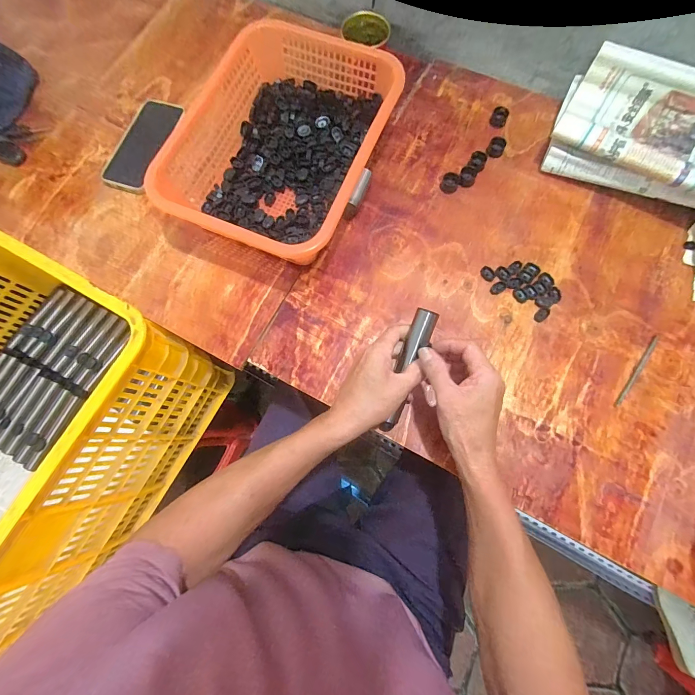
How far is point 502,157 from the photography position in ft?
1.740

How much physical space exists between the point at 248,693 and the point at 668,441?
0.508 m

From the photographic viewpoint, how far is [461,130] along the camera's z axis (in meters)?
0.545

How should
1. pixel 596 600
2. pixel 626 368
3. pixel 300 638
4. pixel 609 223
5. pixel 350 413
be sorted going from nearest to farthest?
pixel 300 638
pixel 350 413
pixel 626 368
pixel 609 223
pixel 596 600

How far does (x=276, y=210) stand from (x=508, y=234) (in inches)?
13.47

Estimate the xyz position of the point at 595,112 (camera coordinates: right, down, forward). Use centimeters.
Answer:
(36.0, -34.2, 49.7)

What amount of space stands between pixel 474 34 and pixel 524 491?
0.678 meters

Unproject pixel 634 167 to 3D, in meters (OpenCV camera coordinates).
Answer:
(0.387, -0.243, 0.460)

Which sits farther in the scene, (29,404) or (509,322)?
(29,404)

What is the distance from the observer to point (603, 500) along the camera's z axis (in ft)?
1.322

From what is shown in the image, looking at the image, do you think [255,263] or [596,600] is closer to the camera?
[255,263]

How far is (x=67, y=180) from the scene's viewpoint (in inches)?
21.69

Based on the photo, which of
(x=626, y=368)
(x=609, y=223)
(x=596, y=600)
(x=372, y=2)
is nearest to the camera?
(x=626, y=368)

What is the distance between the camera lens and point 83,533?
493mm

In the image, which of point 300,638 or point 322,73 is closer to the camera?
point 300,638

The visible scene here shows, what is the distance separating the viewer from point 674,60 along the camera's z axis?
1.452ft

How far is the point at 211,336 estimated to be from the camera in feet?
1.562

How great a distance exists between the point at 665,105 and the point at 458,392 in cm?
51.1

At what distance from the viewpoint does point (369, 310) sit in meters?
0.477

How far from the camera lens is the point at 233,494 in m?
0.340

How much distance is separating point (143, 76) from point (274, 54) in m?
0.254

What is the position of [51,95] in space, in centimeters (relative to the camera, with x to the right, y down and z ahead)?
(-49.9, -42.6, 57.8)

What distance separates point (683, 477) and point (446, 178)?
1.611ft
